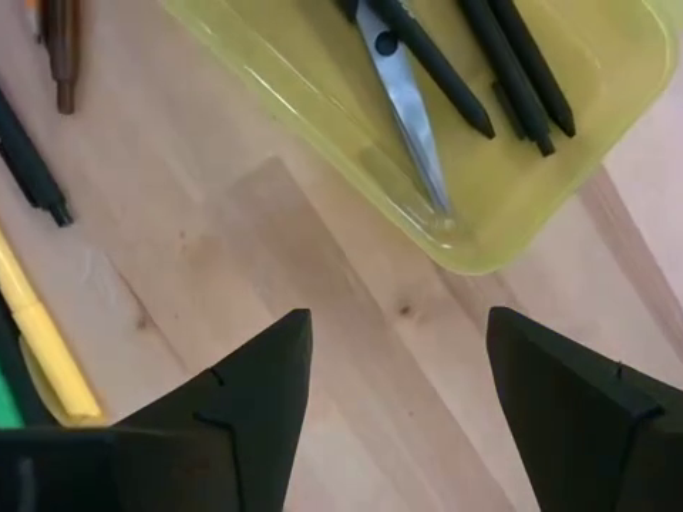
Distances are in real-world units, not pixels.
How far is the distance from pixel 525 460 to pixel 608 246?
17.8cm

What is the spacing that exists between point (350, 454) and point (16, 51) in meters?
0.23

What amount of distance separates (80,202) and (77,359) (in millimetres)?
70

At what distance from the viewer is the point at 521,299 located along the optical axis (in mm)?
226

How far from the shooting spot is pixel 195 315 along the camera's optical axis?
217mm

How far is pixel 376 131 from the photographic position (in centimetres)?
21.4

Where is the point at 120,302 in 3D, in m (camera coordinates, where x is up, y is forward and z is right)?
(-0.021, 0.214, -0.099)

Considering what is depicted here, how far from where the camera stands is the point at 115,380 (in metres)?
0.22

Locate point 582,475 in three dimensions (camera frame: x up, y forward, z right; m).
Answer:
(-0.033, 0.068, 0.037)

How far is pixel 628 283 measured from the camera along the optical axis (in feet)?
0.75

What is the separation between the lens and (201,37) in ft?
0.68

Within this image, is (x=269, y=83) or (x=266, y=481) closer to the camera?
(x=266, y=481)

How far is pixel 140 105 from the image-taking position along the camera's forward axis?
20.8 centimetres

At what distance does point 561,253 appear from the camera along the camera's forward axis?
226mm

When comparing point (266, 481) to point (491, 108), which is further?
point (491, 108)

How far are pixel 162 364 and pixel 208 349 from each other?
2.2cm

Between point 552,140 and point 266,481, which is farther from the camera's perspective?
point 552,140

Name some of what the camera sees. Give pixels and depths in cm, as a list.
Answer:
- yellow marker (13, 286): 20.6 cm
- supply box (511, 235): 22.3 cm
